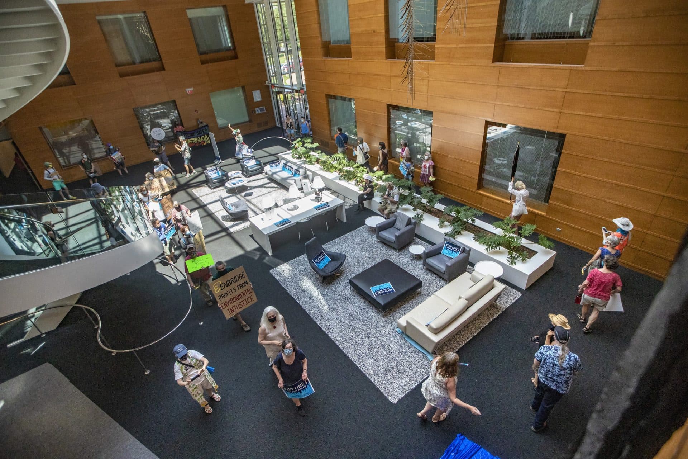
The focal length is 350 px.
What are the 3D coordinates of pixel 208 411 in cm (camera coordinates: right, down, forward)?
(-229, 307, 582)

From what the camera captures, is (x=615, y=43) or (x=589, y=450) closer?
(x=589, y=450)

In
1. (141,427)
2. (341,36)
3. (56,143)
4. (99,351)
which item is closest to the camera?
(141,427)

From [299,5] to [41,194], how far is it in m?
11.3

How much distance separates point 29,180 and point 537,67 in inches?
808

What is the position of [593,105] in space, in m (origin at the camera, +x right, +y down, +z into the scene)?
(5.32, -2.65, 7.36)

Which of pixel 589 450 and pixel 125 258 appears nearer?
pixel 589 450

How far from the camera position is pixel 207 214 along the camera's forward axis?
1222 centimetres

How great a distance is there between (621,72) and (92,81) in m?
19.2

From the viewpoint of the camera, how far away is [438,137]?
10930 millimetres

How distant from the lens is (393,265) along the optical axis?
812cm

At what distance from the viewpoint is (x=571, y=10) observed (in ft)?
24.4

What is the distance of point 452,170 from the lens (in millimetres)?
10945

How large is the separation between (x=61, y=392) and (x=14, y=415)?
2.50ft

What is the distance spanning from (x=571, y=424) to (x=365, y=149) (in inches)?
390

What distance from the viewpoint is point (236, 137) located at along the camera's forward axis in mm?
15258

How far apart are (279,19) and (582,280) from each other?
57.4 ft

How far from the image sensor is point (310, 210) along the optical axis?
10.2 meters

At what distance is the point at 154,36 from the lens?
16.4 metres

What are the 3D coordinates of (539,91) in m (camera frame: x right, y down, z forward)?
(4.58, -3.23, 8.10)

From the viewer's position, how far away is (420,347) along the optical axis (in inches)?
257

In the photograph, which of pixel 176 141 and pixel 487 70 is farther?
pixel 176 141

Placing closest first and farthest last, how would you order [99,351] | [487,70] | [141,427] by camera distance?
[141,427], [99,351], [487,70]
